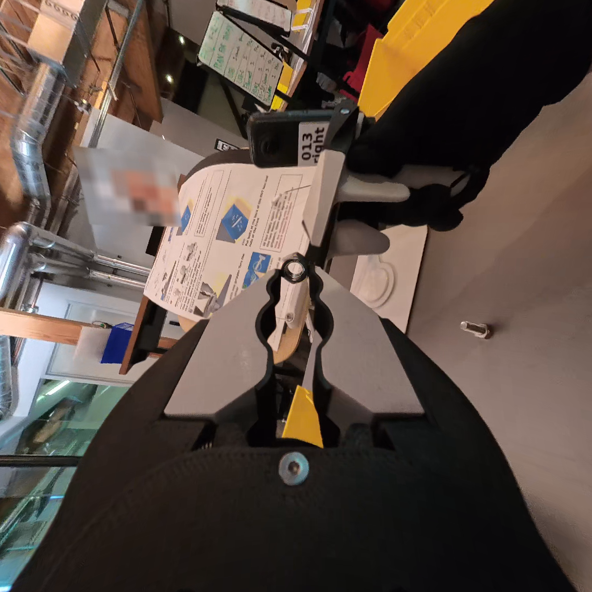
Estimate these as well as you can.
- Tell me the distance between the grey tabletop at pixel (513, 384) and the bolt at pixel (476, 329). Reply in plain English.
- Close to 0.060 m.
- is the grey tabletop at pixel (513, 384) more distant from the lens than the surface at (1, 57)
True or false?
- false
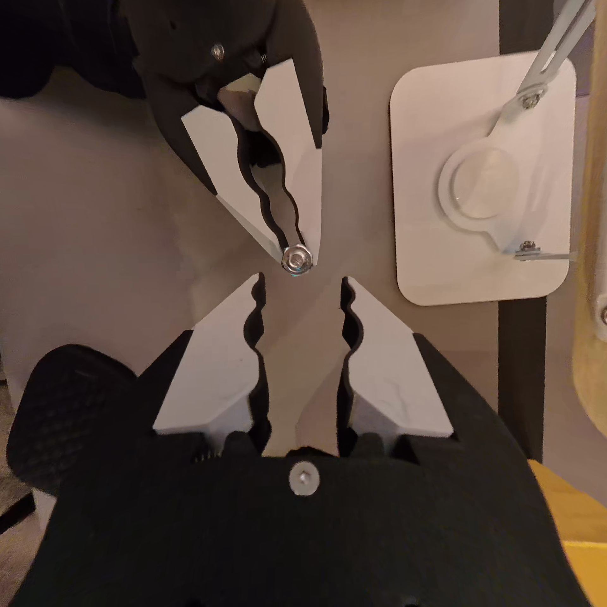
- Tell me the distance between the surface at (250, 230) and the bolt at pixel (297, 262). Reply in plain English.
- Close to 0.038 m.
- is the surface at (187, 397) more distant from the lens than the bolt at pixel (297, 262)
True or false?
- false
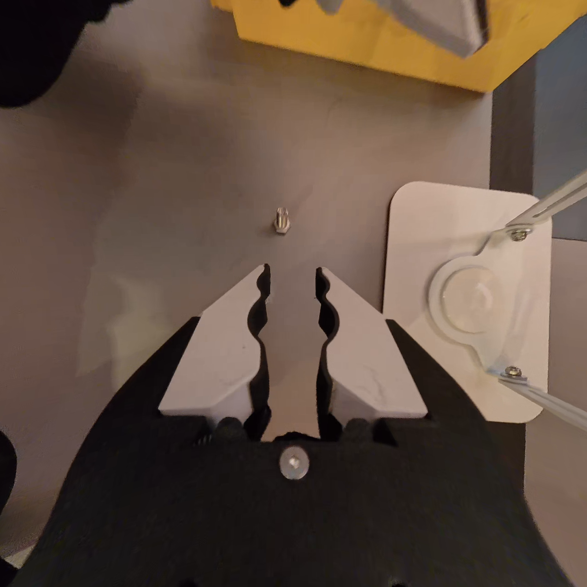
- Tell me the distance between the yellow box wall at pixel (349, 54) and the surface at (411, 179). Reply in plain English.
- Close to 0.134 m.
